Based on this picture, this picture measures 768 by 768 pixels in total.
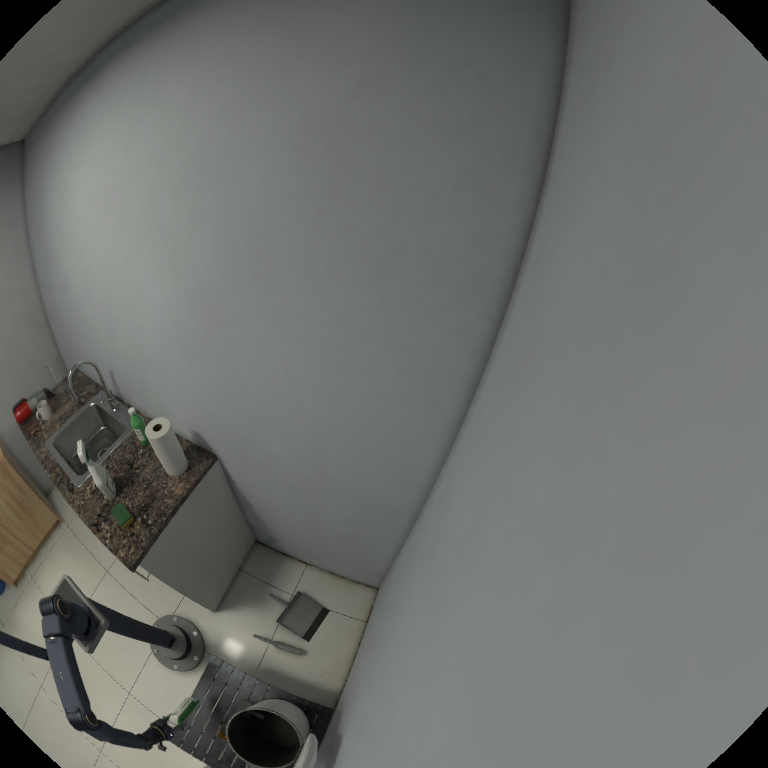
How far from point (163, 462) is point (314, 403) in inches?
29.27

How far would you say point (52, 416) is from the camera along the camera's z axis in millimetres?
981

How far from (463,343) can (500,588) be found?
450 mm

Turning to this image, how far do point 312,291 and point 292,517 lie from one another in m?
1.06

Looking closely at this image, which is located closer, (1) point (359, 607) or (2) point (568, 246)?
(2) point (568, 246)

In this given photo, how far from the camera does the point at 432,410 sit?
2.214 feet

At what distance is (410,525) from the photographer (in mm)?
989

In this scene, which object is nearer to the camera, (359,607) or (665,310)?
(665,310)

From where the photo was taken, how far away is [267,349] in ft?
2.33

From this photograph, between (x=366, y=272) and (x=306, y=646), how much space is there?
183.0cm

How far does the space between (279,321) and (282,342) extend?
2.15 inches

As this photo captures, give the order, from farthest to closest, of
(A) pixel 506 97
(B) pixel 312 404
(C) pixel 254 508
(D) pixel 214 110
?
(C) pixel 254 508 → (B) pixel 312 404 → (D) pixel 214 110 → (A) pixel 506 97

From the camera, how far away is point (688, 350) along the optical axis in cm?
7.9

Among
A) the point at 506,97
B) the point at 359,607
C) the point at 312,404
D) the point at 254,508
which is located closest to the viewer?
the point at 506,97

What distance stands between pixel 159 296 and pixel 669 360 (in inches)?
41.72

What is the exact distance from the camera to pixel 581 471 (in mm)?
148

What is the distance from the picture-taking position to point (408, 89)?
1.060 ft

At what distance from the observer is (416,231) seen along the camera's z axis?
470 mm

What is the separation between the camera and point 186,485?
973mm

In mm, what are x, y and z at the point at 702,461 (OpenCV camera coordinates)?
(112, 27, 61)

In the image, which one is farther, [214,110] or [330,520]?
[330,520]

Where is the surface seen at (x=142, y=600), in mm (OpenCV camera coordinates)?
(-1494, 1339, 1090)

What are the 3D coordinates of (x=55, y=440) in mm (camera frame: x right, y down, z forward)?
(-1747, 301, 896)
